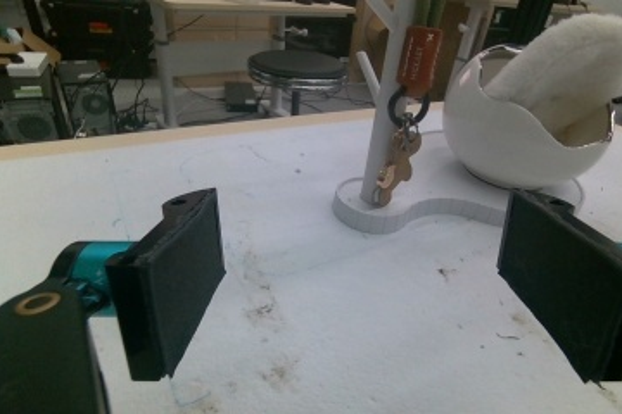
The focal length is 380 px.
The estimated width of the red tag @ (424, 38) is 2.0 centimeters.
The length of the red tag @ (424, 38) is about 4.0 centimeters.
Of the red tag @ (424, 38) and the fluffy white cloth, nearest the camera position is the red tag.
